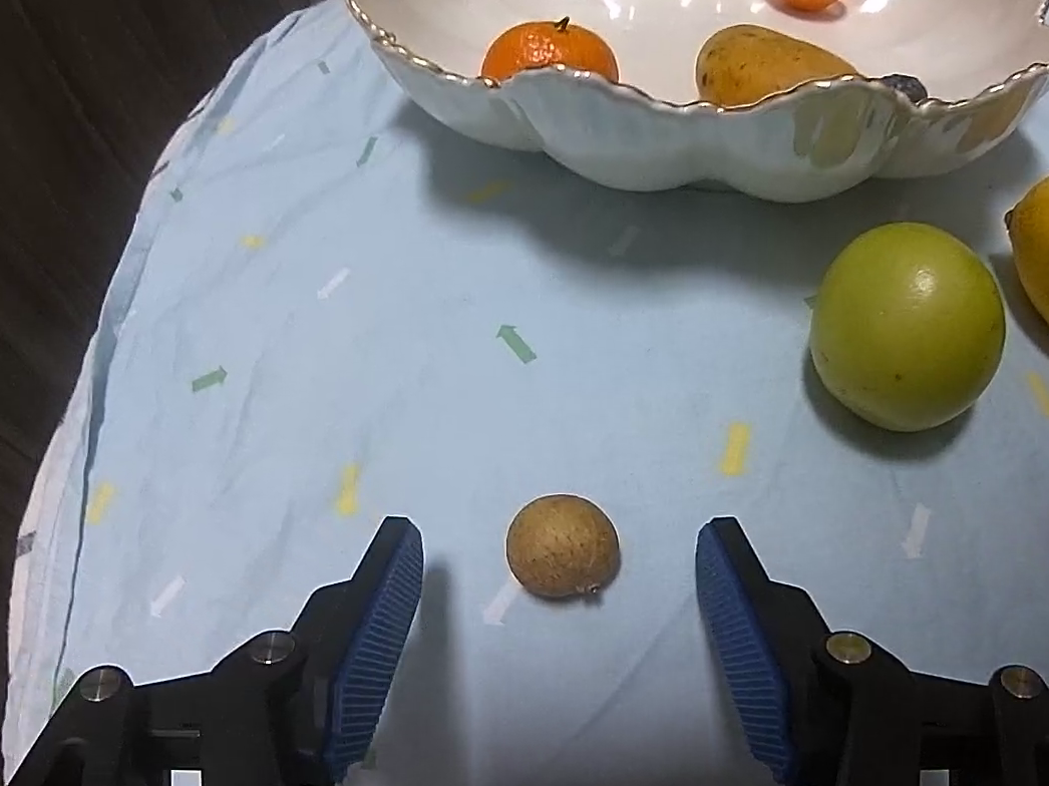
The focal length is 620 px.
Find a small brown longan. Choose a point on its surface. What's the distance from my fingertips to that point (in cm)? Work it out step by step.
Where the fingertips would meet: pixel (558, 535), depth: about 13.1 cm
Small brown longan: pixel (564, 546), depth: about 12.0 cm
Forward = object depth - fingertip depth = 12.0 - 13.1 = -1.1 cm
Right of the fingertips: about 0.1 cm
Down from the fingertips: about 0.0 cm
Straight-line distance = sqrt(forward^2 + right^2 + down^2) = sqrt((-1.1)^2 + 0.1^2 + 0.0^2) = 1.1 cm
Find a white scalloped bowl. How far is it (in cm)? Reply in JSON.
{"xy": [667, 143], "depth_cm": 14.1}
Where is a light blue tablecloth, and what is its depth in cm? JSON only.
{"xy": [366, 344], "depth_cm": 17.8}
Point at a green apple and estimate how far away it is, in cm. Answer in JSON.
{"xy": [908, 324], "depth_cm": 11.3}
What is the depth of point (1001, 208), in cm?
17.5
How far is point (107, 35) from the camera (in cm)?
53.5
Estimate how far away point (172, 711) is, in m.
0.062
